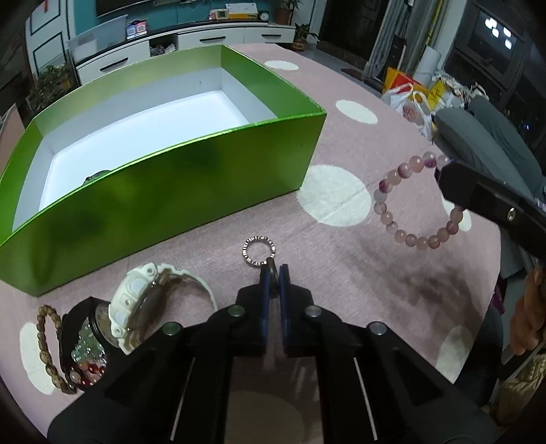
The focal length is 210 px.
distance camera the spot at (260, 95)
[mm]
Its depth is about 169 millimeters.
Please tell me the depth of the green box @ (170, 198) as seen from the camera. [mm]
I'd estimate 104 millimeters.
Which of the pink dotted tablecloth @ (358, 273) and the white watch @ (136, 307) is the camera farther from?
The pink dotted tablecloth is the more distant one.
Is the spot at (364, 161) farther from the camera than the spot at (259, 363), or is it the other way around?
Probably the spot at (364, 161).
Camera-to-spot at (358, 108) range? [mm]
Around 284 millimeters.
